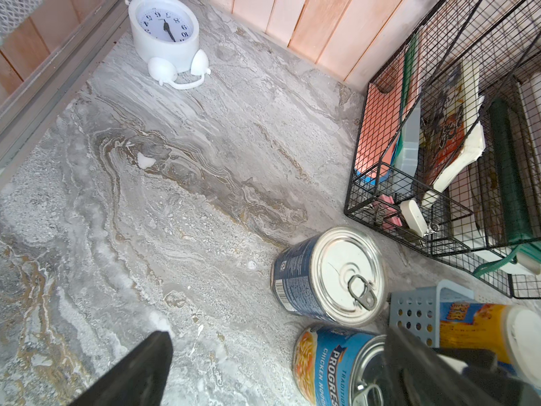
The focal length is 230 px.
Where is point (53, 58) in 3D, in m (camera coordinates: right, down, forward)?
(-0.289, -0.181, 0.317)

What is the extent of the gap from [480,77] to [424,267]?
33.9cm

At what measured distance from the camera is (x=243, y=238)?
0.296 meters

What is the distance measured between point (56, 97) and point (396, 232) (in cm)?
50.3

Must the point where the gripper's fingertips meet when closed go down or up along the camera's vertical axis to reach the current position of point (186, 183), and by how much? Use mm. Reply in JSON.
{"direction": "up", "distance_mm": 75}

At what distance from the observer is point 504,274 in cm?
43.0

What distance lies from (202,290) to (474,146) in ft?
1.289

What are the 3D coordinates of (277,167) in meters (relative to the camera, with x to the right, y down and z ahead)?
(0.011, -0.050, 0.346)

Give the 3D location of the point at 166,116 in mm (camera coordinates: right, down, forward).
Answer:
(-140, -108, 314)

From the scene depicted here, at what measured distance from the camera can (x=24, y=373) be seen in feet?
0.655

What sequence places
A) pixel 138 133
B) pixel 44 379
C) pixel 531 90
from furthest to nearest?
1. pixel 531 90
2. pixel 138 133
3. pixel 44 379

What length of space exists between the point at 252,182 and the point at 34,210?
232mm

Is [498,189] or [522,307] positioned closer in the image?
[522,307]

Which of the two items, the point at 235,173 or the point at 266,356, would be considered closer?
the point at 266,356

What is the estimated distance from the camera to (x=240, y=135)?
343 millimetres

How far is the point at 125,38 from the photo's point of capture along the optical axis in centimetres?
33.1

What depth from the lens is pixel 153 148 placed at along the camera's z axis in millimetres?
296

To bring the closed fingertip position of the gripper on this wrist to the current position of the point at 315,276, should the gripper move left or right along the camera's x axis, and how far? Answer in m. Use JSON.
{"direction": "right", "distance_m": 0.037}

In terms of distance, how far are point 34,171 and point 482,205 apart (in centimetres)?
59.6

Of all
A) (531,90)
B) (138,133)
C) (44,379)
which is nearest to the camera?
(44,379)

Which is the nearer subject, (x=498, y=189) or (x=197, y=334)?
(x=197, y=334)

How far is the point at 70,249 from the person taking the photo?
0.778 ft

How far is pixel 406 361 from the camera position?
0.078 m

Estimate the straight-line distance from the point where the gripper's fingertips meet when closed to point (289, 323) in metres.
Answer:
0.209

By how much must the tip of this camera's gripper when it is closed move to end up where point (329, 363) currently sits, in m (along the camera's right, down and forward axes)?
(0.052, 0.089, 0.115)

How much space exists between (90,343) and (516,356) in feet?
1.281

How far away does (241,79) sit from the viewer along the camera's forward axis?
0.376m
